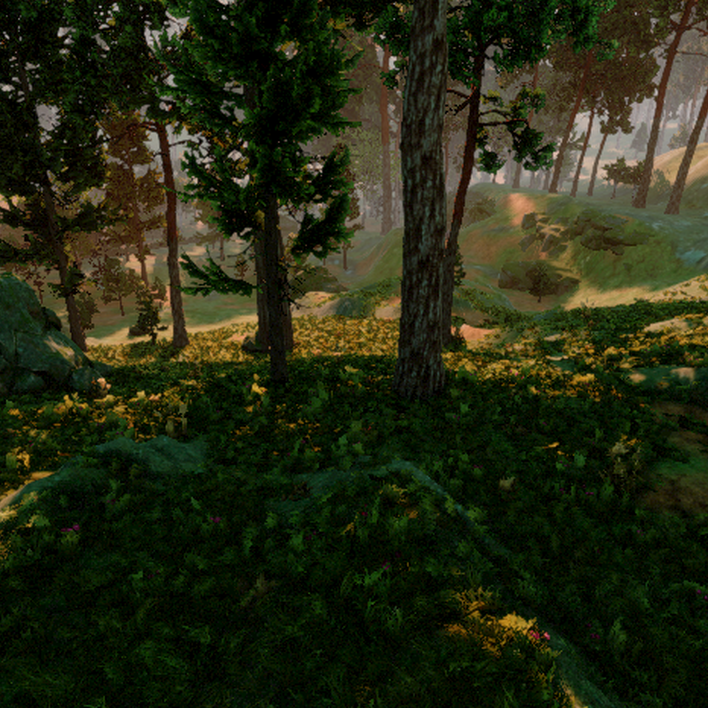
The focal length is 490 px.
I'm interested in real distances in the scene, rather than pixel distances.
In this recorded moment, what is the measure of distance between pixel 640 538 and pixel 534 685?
337 centimetres

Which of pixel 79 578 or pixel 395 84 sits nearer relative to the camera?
pixel 79 578

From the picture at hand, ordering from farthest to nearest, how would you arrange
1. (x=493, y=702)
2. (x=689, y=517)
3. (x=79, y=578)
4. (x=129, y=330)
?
(x=129, y=330)
(x=689, y=517)
(x=79, y=578)
(x=493, y=702)

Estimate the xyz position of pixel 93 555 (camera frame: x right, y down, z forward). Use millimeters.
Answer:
(-2803, 2155, 5440)

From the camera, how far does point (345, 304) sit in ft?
115

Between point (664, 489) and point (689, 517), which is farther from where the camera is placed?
point (664, 489)

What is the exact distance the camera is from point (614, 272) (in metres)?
42.7

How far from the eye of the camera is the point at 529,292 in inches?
1722

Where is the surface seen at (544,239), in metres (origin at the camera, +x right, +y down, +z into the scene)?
(20.52, -12.40, 51.12)

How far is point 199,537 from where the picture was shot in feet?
18.7

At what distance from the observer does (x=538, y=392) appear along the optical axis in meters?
11.0

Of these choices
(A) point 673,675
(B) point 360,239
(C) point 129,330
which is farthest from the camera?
(B) point 360,239

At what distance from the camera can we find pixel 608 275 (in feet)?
141

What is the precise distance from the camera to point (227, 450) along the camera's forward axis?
8.79 m

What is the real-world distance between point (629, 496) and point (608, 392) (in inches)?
160

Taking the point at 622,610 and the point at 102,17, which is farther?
the point at 102,17

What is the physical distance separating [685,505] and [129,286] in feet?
176

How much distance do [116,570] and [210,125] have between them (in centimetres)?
1028

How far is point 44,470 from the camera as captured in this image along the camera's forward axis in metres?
8.19

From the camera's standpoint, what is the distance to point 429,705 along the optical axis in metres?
3.28

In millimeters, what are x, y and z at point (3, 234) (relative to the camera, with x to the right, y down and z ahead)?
(-47767, -16451, 66754)

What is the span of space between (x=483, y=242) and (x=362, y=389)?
4912cm

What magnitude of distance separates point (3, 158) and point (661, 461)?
34229mm
